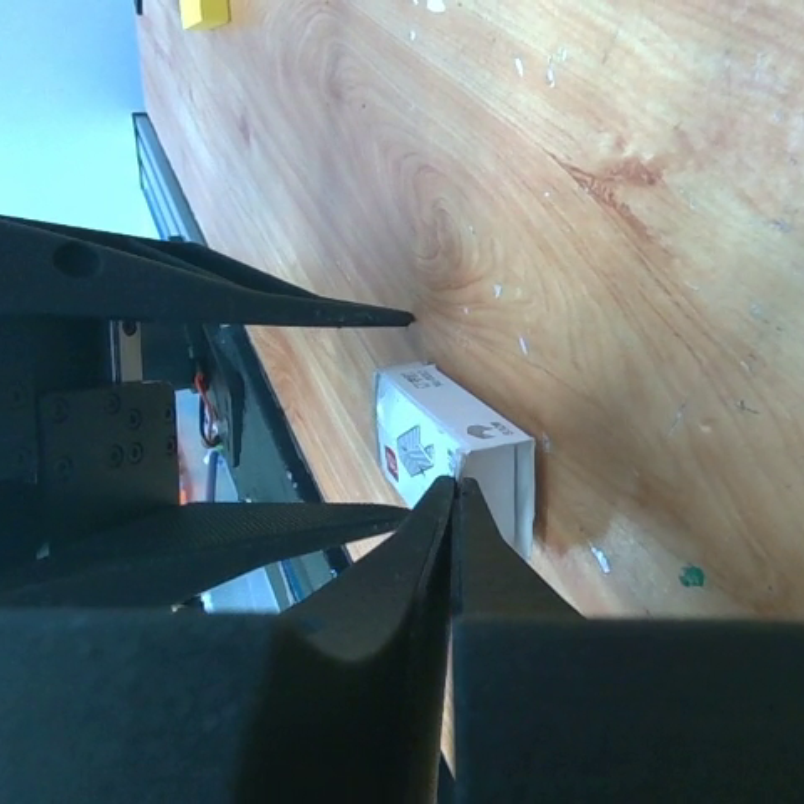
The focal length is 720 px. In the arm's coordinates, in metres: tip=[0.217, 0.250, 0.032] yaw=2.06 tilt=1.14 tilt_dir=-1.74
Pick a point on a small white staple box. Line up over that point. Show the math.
Small white staple box: pixel (446, 436)
Where the gripper would land: (519, 478)
Error right in the image ≈ -0.007 m
Error up in the image ≈ 0.010 m
Image right, in the arm's axes = (cos(yaw), sin(yaw)) = (cos(2.06), sin(2.06)) = (-0.470, 0.883)
Image up, in the arm's axes = (-sin(yaw), cos(yaw)) = (-0.883, -0.470)
Move = error right · image right + error up · image up = -0.007 · (-0.470, 0.883) + 0.010 · (-0.883, -0.470) = (-0.006, -0.011) m
New position = tip + move = (0.217, 0.250) + (-0.006, -0.011) = (0.211, 0.239) m
Length of the move = √((-0.006)² + (-0.011)²) = 0.013 m
Already lined up (within 0.02 m)? 0.013 < 0.02, so yes
